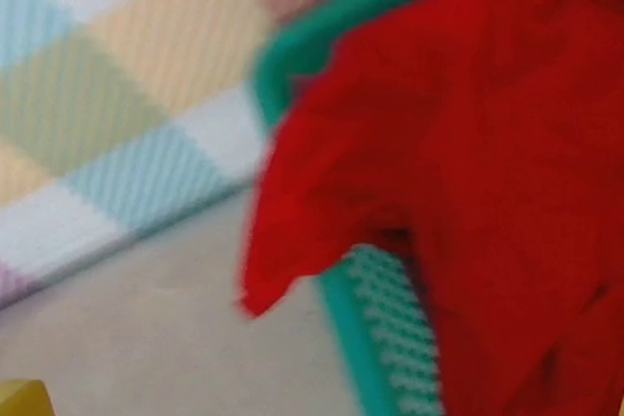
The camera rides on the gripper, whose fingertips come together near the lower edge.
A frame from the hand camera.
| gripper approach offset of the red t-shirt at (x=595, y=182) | 204 mm |
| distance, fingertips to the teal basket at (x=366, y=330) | 178 mm |
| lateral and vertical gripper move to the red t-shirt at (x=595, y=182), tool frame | 126 mm to the right, 69 mm down |
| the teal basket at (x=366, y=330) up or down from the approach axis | down |
